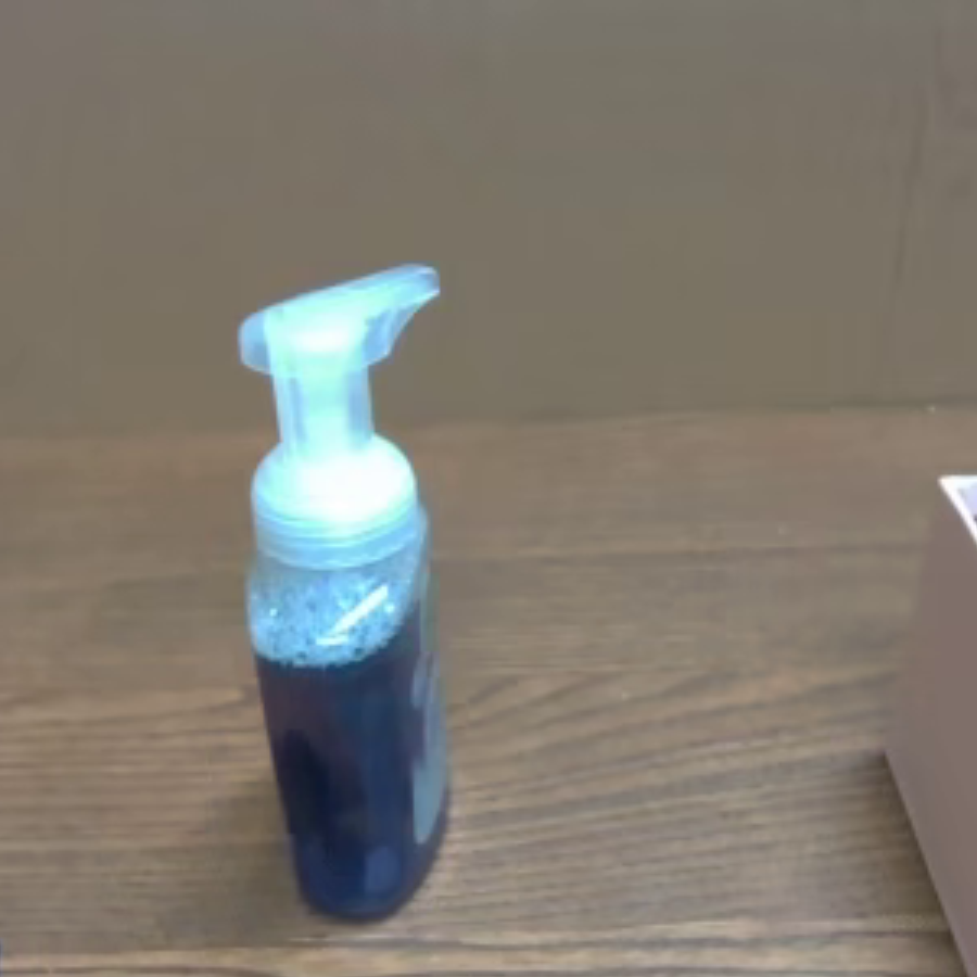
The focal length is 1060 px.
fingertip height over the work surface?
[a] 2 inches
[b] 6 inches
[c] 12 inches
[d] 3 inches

[b] 6 inches

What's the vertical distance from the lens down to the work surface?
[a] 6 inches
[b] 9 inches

[b] 9 inches

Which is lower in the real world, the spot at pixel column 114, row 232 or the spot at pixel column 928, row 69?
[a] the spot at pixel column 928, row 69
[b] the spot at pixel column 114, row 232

[b] the spot at pixel column 114, row 232

